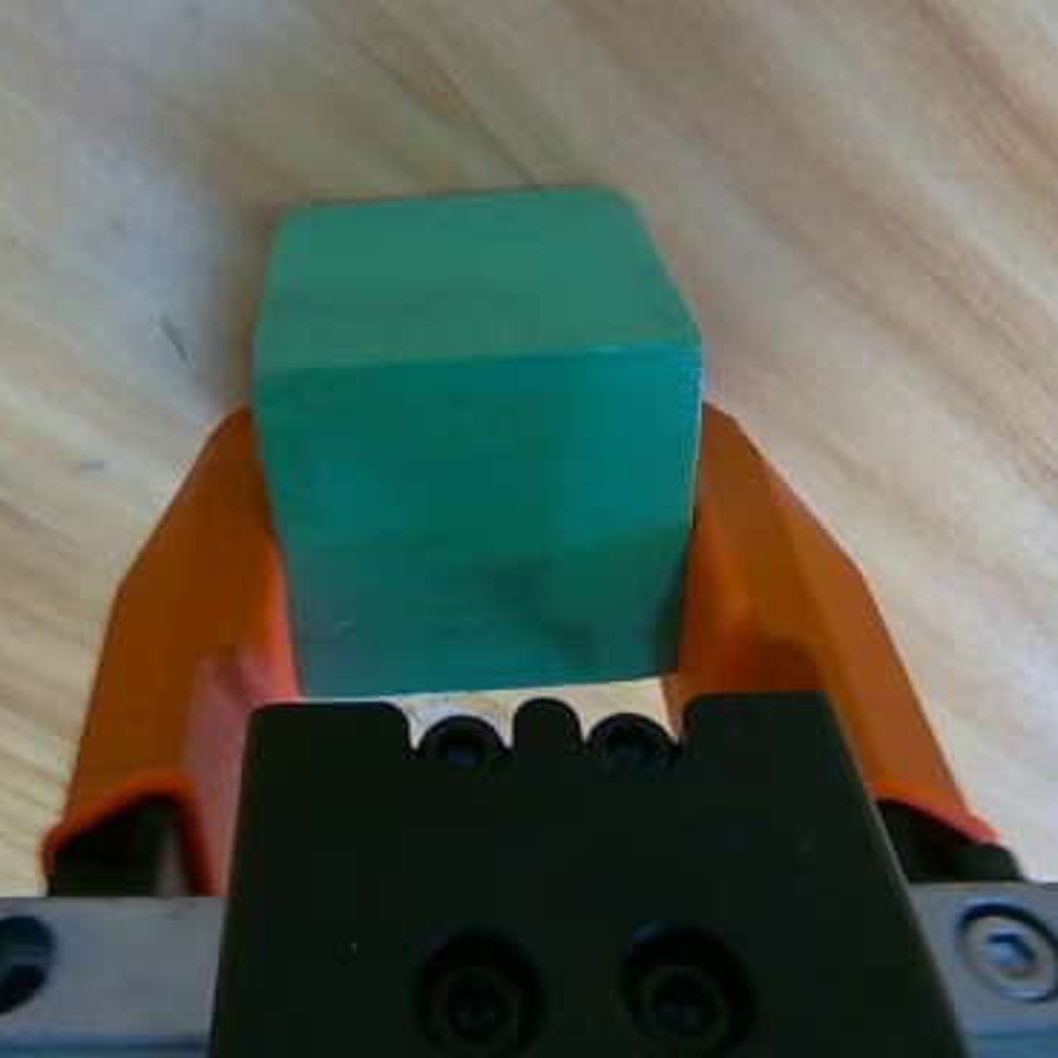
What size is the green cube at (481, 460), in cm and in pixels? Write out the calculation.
Physical size ≈ 5.5 cm
Edge pixels: (468, 195), (494, 689)
Size in the image = √((494 − 468)² + (689 − 195)²) = 495 px
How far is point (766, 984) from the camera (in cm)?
6.0
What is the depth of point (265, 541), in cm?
10.9
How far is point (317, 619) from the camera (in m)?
0.114
